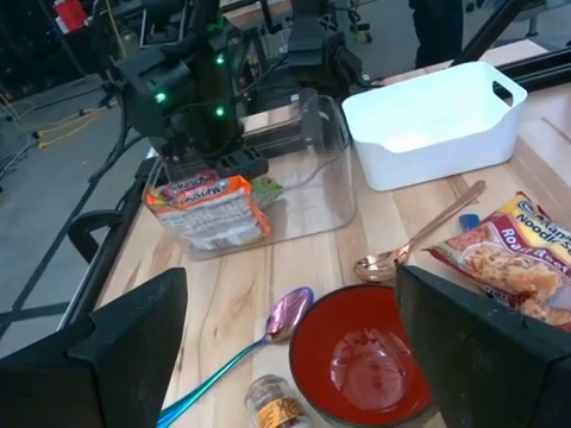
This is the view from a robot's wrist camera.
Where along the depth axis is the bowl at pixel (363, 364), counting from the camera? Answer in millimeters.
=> about 307 mm
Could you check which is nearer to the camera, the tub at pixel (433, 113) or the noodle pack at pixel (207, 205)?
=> the noodle pack
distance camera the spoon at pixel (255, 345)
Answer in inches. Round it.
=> about 15 in
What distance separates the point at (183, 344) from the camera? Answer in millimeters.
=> about 411 mm
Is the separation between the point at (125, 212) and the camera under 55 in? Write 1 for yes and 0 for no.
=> 1
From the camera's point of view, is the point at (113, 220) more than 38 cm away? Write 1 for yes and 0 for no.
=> 1
